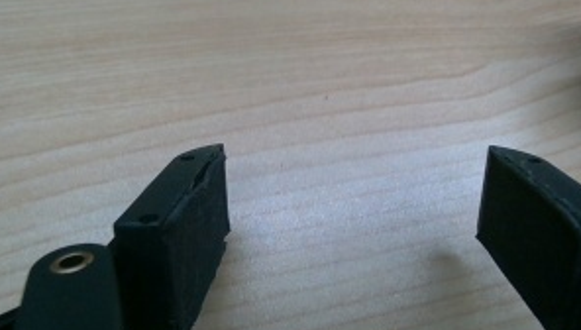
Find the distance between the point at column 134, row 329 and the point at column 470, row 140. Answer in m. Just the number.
0.107
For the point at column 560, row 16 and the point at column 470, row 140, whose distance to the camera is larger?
point at column 560, row 16
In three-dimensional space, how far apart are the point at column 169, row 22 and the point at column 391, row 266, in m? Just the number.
0.113
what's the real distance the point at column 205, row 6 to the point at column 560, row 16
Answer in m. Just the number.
0.140
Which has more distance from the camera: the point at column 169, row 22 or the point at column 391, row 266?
point at column 169, row 22
